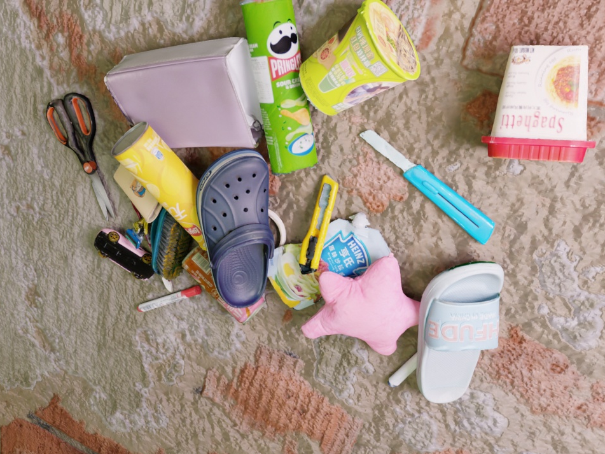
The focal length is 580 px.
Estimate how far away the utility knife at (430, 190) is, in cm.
79.5
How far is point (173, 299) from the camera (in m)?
1.048
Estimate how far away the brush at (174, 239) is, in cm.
98.2
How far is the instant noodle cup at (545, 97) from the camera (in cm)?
67.0
